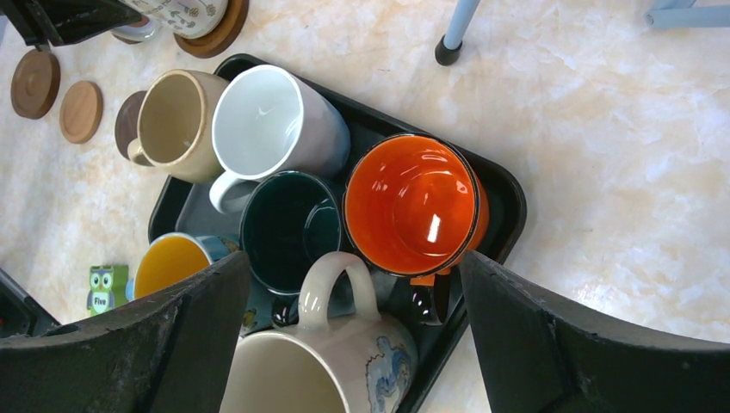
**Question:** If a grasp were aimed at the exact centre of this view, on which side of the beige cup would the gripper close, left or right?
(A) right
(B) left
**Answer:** A

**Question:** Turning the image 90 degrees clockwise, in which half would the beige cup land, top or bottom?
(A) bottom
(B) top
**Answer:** B

